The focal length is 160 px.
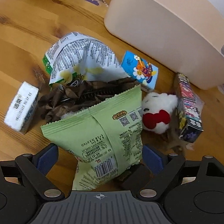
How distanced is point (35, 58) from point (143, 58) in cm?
16.6

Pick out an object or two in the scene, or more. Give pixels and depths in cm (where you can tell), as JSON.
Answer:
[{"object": "beige bin", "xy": [172, 23], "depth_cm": 19.4}, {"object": "blue carton", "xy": [139, 70], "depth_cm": 23.8}, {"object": "small white box", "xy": [21, 106]}, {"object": "green snack bag", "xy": [101, 130]}, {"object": "white snack bag", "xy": [79, 60]}, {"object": "white plush", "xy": [158, 110], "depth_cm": 20.9}]

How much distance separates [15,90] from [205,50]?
0.284m

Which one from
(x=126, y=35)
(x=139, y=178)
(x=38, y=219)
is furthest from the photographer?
(x=126, y=35)

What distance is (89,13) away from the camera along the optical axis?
0.830 ft

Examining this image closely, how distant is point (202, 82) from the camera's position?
277 millimetres

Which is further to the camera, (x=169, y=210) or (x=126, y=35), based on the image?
(x=126, y=35)

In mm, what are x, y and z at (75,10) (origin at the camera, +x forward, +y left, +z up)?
(248, 64, 187)

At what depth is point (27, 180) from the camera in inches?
2.74

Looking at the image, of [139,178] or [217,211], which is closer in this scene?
[217,211]

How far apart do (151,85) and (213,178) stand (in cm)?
18.9

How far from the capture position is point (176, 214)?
0.158ft

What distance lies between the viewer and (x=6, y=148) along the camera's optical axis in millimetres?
161

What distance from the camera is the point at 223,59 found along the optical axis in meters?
0.209

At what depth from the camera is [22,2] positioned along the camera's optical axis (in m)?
0.219

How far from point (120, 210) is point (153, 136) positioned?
190 mm

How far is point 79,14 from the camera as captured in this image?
0.814ft

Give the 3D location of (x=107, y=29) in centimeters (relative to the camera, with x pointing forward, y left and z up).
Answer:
(25.0, 0.6, 14.2)
